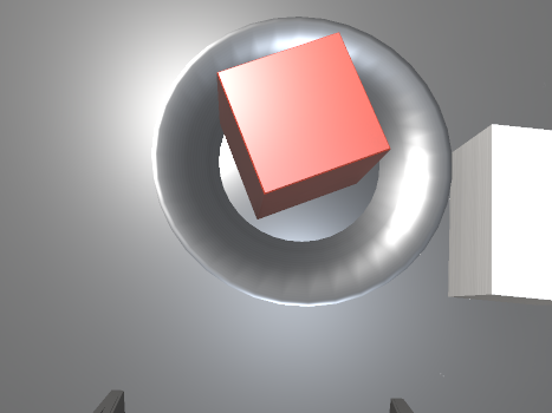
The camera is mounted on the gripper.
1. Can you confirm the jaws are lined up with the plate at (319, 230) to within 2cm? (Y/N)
N
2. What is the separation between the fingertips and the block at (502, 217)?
15.2cm
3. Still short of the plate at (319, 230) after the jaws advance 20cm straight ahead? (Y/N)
N
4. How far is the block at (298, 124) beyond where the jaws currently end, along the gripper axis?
7.0cm
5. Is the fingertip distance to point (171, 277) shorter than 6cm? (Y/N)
N
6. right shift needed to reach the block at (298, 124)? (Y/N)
Y
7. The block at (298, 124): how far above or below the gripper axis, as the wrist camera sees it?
up 9.7cm
